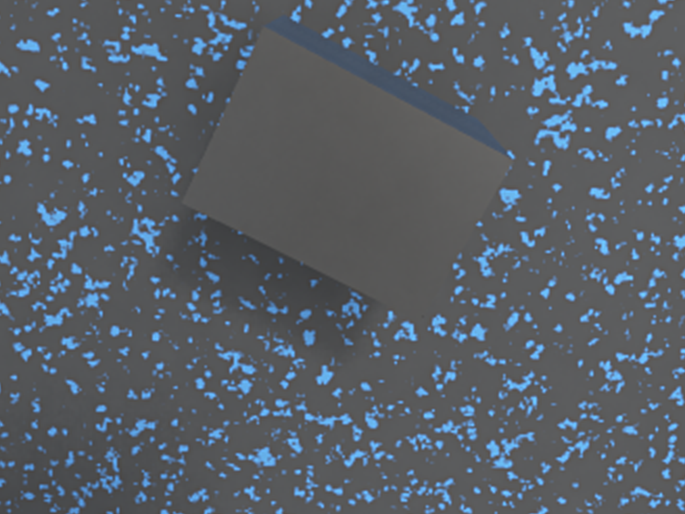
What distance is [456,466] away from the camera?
0.231 metres

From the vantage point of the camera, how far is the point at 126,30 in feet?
0.675

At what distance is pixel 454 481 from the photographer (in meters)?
0.233

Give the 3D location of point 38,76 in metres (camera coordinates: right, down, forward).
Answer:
(-0.063, -0.037, 0.208)

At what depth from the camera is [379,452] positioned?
0.757ft

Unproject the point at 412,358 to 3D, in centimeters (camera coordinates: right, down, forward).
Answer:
(1.6, 2.3, 22.4)

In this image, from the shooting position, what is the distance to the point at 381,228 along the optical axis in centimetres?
16.6

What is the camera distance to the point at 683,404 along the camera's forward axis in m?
0.227

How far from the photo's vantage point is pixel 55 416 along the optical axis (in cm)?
22.9

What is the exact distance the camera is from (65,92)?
0.209 meters
